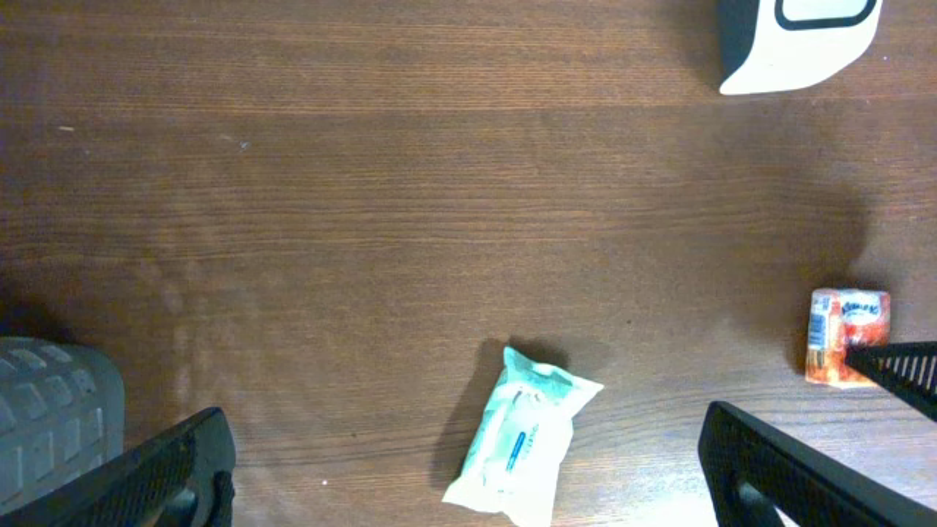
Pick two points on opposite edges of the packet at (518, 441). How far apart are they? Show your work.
True size ≈ 6.5 cm
Edges: (480, 426), (562, 459)
Size in pixels = √((562 - 480)² + (459 - 426)²) = 88 px
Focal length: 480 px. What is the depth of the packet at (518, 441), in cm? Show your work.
Distance from the camera = focal length × true size / size in pixels = 480 × 6.5 / 88 = 35.5 cm
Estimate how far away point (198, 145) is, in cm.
35.5
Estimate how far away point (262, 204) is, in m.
0.359
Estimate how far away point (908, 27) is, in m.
0.401
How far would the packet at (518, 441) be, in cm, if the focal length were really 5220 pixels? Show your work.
Distance from the camera = focal length × true size / size in pixels = 5220 × 6.5 / 88 = 385.6 cm
